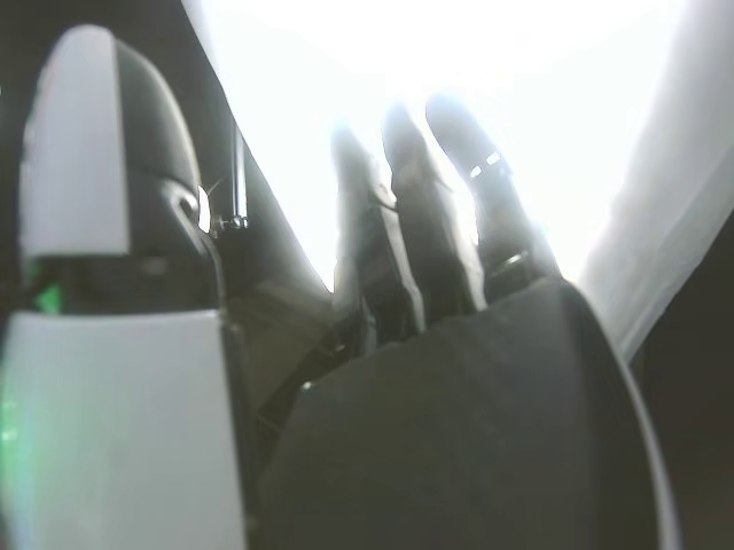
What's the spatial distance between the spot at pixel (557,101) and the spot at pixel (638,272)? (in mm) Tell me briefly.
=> Going straight from the spot at pixel (557,101) to the spot at pixel (638,272) covers 234 mm.
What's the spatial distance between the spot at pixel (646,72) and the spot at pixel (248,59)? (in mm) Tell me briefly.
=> Going straight from the spot at pixel (646,72) to the spot at pixel (248,59) covers 510 mm.
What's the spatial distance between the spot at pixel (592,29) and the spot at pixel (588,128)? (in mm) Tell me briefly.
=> Going straight from the spot at pixel (592,29) to the spot at pixel (588,128) covers 90 mm.
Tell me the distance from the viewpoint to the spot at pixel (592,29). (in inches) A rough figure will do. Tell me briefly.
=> Relative to the camera, the spot at pixel (592,29) sits at a depth of 14 in.
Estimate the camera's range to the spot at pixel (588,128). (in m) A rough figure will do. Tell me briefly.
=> The spot at pixel (588,128) sits 0.39 m from the camera.
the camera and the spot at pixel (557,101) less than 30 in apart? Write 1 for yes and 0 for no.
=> 1
